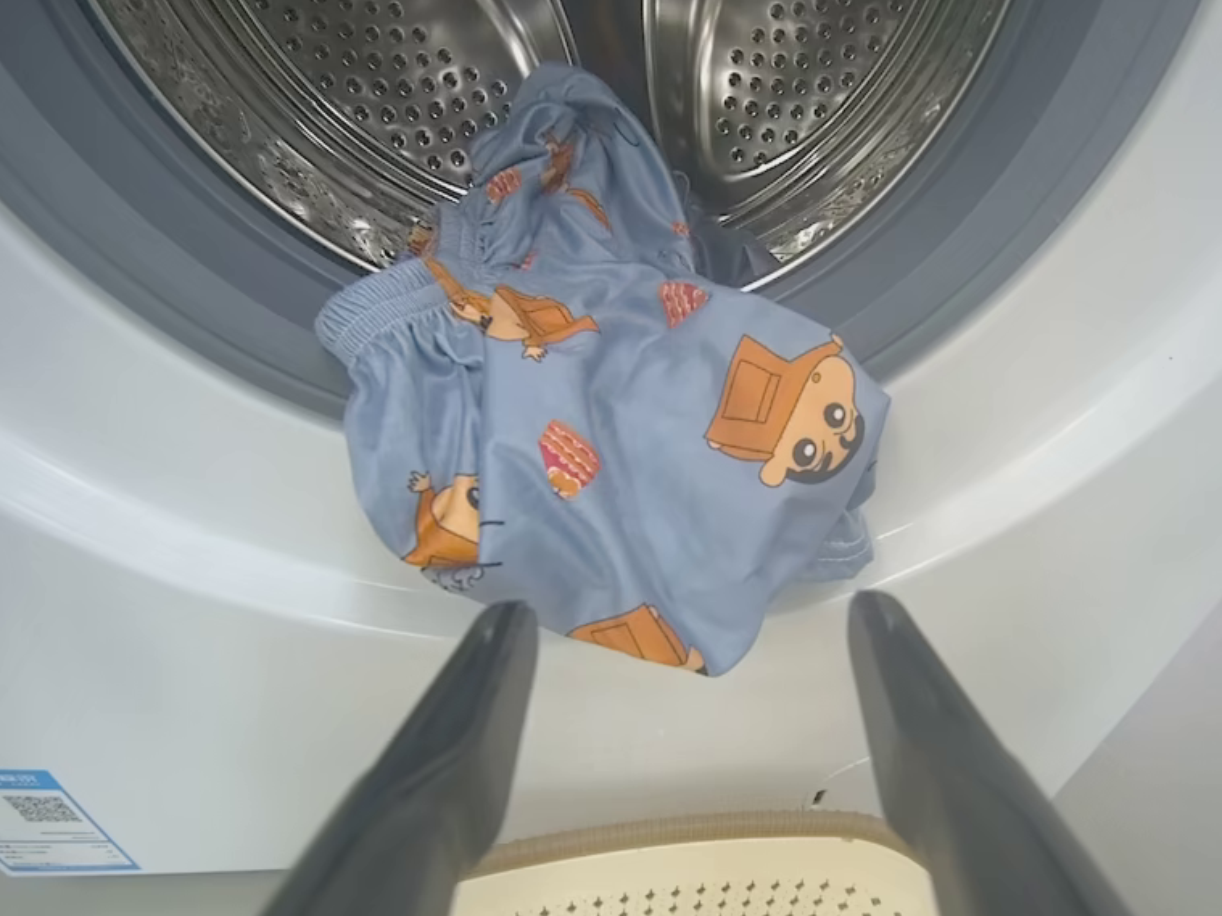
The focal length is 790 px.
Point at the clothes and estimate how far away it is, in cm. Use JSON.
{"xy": [693, 612], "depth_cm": 22.1}
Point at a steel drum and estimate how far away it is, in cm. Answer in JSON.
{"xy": [810, 47], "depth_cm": 49.6}
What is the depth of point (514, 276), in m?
0.264
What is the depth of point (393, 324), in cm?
20.7
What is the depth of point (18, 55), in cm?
18.0
